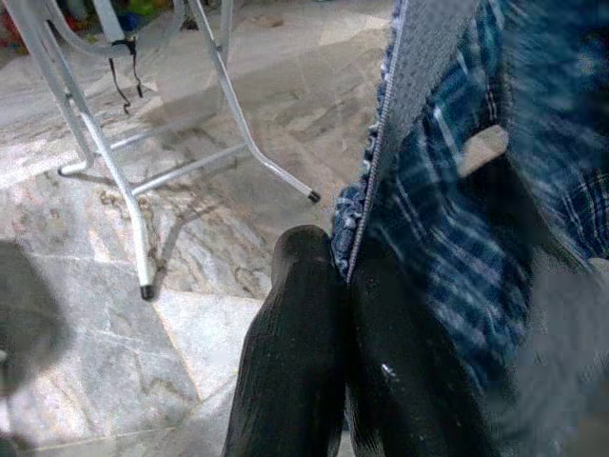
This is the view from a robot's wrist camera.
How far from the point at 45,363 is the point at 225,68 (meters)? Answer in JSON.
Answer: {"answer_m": 0.757}
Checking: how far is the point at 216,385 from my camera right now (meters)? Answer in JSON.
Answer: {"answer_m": 0.745}
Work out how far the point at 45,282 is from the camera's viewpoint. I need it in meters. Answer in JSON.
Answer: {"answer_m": 0.898}
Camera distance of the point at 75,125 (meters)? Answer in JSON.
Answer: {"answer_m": 0.856}
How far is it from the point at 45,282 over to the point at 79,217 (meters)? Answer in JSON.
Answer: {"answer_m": 0.204}
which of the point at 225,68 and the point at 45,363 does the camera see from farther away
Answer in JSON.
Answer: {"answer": "point at 225,68"}
